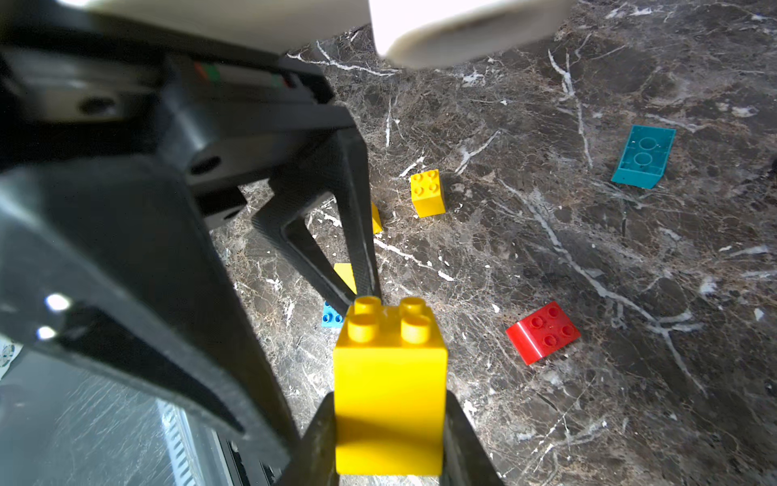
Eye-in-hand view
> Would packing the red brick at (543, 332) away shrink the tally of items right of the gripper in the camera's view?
yes
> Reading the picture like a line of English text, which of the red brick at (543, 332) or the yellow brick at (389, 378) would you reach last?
the red brick
